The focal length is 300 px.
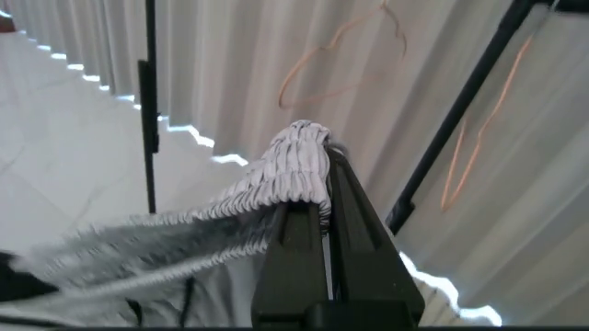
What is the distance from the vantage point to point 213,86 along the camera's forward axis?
60.28 inches

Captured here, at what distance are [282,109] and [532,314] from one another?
4.367 feet

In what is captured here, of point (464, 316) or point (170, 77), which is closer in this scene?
point (464, 316)

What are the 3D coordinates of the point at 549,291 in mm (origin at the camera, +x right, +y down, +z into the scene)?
(957, 462, 1087)

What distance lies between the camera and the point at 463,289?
1.265 m

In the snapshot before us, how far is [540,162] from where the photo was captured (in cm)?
95.4

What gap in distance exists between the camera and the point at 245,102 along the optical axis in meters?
1.507

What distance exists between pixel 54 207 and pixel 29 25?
179.3cm

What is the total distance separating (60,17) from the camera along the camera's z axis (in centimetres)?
190.8

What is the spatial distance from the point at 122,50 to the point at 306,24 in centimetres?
123.0

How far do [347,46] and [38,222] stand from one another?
135.9cm

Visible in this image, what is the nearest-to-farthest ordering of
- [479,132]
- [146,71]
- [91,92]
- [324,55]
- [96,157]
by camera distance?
[146,71]
[479,132]
[324,55]
[96,157]
[91,92]

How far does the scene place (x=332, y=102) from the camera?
1.249 m

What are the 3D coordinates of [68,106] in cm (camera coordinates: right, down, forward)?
(-129.0, -35.0, 168.3)

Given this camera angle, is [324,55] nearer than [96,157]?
Yes

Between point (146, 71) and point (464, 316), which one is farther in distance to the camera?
point (464, 316)

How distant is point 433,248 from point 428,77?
72.8cm

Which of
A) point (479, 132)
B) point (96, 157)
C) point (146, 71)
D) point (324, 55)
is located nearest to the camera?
point (146, 71)

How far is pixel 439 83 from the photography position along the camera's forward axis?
3.296 ft

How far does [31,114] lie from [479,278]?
2.315 metres

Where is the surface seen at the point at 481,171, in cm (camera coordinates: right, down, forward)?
(67.7, 1.7, 105.2)

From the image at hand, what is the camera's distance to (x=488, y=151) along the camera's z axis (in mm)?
1016

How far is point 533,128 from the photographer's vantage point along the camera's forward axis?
3.026 feet
